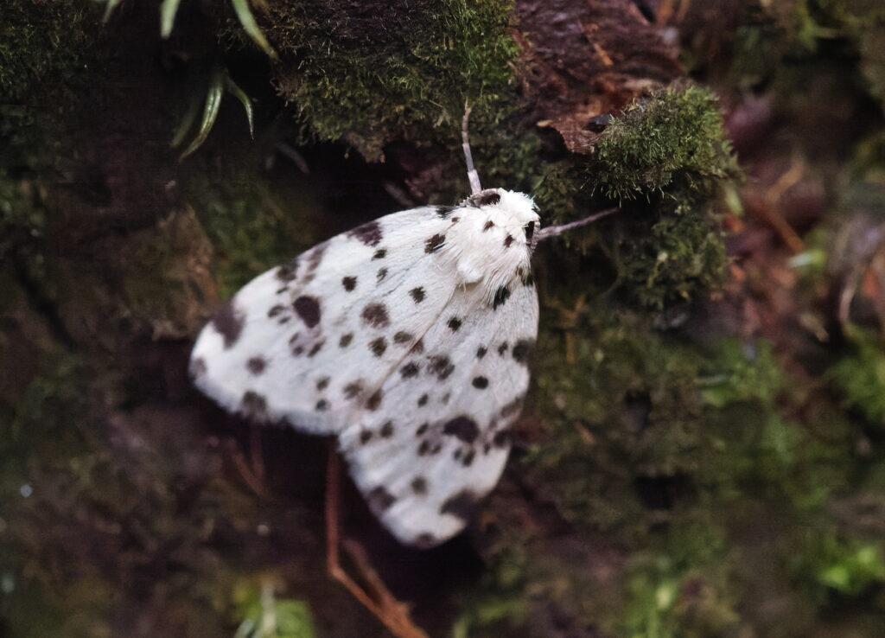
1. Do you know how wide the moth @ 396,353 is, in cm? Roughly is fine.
Roughly 2 centimeters
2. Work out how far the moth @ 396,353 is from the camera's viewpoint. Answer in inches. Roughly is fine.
Roughly 2 inches
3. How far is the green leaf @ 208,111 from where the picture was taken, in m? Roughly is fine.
Roughly 0.04 meters
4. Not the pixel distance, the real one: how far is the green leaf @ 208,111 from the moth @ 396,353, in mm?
Roughly 17 millimeters
